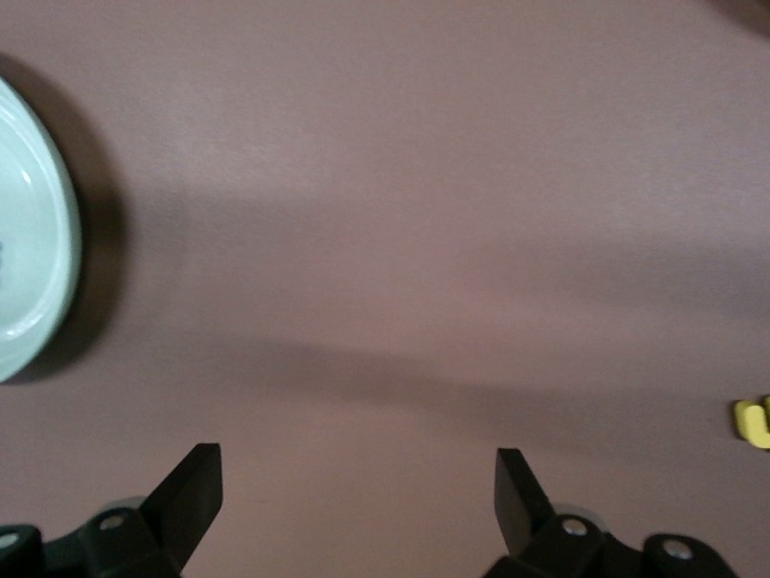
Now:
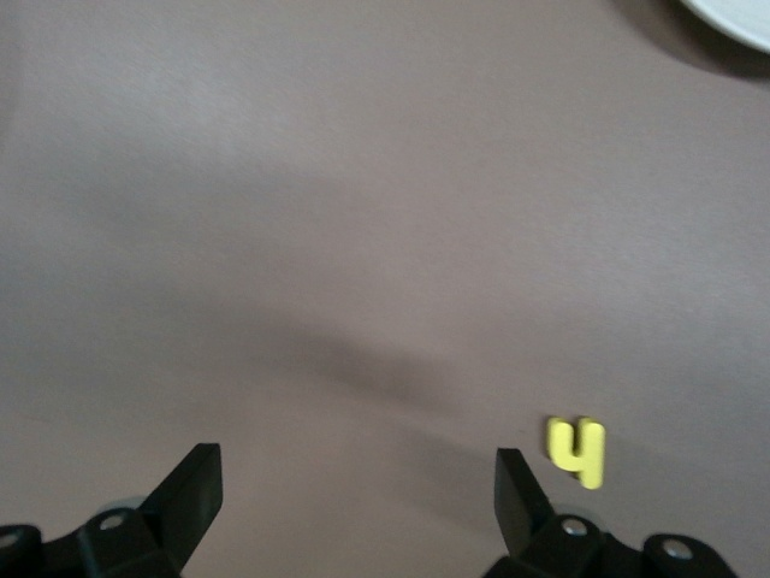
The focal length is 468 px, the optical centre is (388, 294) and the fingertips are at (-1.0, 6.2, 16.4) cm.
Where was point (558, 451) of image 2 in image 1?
[753, 432]
